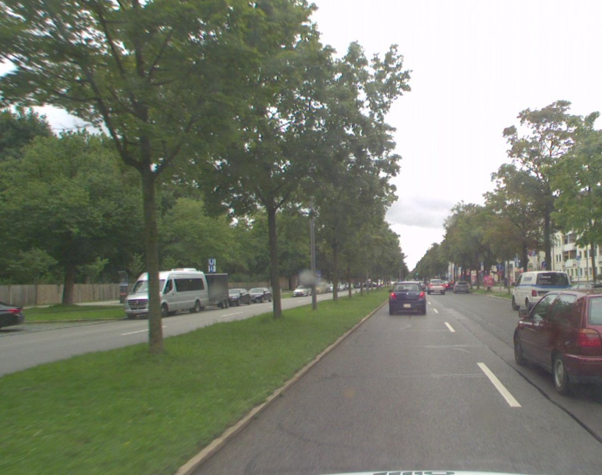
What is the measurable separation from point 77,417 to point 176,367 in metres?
2.55

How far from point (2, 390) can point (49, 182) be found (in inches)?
1233

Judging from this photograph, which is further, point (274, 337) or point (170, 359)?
point (274, 337)

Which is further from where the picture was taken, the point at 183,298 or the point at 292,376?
the point at 183,298

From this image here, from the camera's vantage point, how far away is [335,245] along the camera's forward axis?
28.8m

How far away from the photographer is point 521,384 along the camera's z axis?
677cm

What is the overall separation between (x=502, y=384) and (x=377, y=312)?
57.7 feet

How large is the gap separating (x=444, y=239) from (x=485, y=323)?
5761 cm

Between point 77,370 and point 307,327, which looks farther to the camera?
point 307,327

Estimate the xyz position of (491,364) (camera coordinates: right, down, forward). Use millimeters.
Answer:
(3409, 2226, 8511)

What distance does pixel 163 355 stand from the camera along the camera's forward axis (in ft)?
29.2

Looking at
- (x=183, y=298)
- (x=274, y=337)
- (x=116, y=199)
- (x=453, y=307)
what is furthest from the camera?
(x=116, y=199)

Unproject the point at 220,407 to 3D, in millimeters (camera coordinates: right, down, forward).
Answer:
(-804, 1801, 5600)

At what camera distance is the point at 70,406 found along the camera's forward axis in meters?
6.09

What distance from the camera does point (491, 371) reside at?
7.77 m

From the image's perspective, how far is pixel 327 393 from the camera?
6.91 metres

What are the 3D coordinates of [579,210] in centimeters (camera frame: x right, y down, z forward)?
(1169, -119, 1974)

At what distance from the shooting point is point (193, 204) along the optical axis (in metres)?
75.5

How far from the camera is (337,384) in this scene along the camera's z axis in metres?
7.39

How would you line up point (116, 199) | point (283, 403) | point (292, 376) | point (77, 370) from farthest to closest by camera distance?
point (116, 199) > point (77, 370) > point (292, 376) > point (283, 403)

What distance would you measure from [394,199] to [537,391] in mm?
23843

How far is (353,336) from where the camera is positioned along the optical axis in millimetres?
13992

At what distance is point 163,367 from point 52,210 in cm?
2750
